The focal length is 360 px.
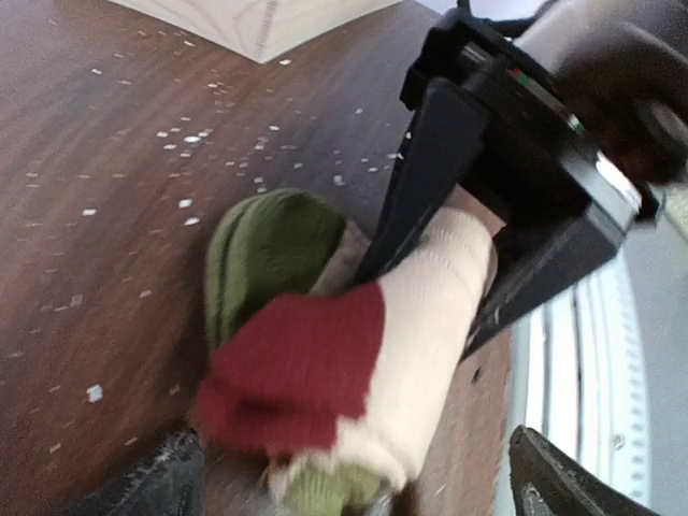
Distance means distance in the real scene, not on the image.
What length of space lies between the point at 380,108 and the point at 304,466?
22.2 centimetres

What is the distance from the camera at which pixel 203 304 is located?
0.121 meters

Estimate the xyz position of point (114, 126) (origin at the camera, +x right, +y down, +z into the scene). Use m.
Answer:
(-0.119, -0.070, 0.143)

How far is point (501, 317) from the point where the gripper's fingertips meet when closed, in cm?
5.9

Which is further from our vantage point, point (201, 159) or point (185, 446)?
point (201, 159)

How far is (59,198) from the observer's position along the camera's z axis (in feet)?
0.380

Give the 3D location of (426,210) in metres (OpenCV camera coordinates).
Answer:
(0.021, -0.016, 0.101)

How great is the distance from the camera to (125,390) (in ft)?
0.316

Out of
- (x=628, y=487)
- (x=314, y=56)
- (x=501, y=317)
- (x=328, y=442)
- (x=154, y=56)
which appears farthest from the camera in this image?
(x=314, y=56)

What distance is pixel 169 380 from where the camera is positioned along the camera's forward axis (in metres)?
0.104

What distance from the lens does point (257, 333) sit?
0.074m

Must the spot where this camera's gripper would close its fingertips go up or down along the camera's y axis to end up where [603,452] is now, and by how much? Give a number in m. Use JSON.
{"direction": "down", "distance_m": 0.050}

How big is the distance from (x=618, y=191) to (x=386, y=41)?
0.292m

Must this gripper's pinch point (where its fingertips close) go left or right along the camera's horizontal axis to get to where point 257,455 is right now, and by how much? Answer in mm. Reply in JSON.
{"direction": "left", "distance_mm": 32}

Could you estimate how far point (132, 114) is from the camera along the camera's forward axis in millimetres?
151

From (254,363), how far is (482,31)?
0.111 metres

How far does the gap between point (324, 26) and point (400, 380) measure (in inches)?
11.28

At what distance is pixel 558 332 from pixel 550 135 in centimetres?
13.4

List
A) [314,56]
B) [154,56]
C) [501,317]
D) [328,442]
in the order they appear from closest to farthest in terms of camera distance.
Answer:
1. [328,442]
2. [501,317]
3. [154,56]
4. [314,56]

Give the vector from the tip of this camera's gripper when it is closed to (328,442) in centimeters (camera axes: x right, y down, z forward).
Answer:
(-0.5, -2.1, -3.3)

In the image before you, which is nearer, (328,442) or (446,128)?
(328,442)

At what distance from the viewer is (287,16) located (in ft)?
0.627

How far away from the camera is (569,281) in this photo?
96mm

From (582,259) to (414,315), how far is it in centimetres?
5.6

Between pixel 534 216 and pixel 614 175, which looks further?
pixel 534 216

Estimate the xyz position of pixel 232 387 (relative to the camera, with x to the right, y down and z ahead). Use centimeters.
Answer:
(-2.4, 2.4, 6.7)

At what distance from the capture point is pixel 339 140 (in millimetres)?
194
